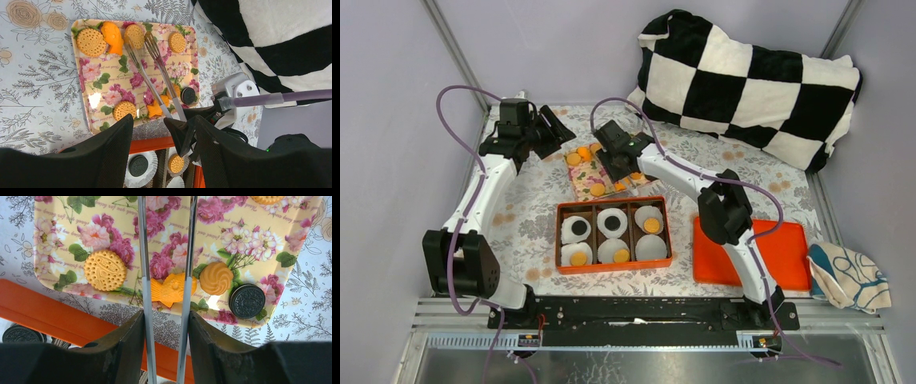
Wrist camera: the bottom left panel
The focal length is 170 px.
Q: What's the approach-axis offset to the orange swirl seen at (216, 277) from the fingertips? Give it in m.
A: 0.061 meters.
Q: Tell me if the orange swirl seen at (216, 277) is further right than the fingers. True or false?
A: True.
